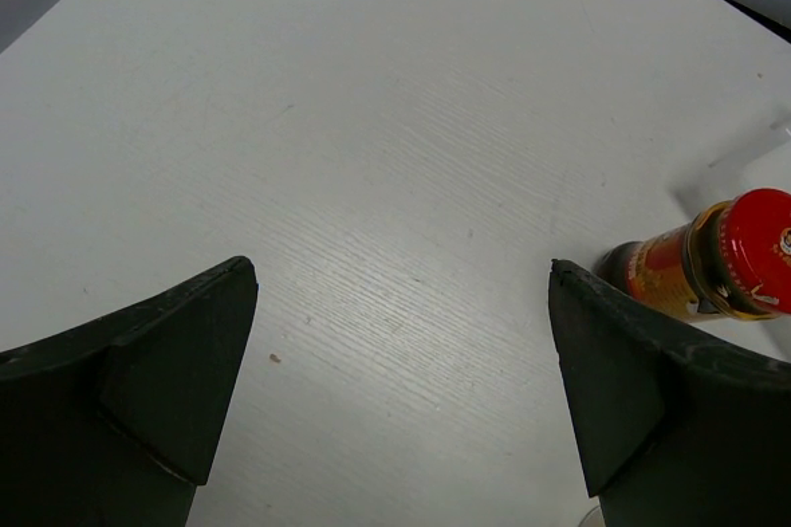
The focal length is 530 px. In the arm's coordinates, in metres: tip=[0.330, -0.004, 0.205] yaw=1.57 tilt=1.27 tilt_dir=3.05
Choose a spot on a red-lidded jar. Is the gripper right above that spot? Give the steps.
Red-lidded jar: at (755, 258)
Spot straight below the gripper: (324, 347)
Gap right in the image ~ 0.191 m
Gap up in the image ~ 0.033 m
Image right, in the arm's axes = (cos(yaw), sin(yaw)) = (cos(1.57), sin(1.57)) = (0.001, 1.000)
Image up, in the arm's axes = (-sin(yaw), cos(yaw)) = (-1.000, 0.001)
Move = gap right * image right + gap up * image up = 0.191 * (0.001, 1.000) + 0.033 * (-1.000, 0.001) = (-0.033, 0.191) m
Goal = tip + move = (0.330, -0.004) + (-0.033, 0.191) = (0.297, 0.187) m
Distance to move = sqrt((-0.033)**2 + 0.191**2) = 0.194 m
Lined up (within 0.02 m)? 0.194 >= 0.02, so no
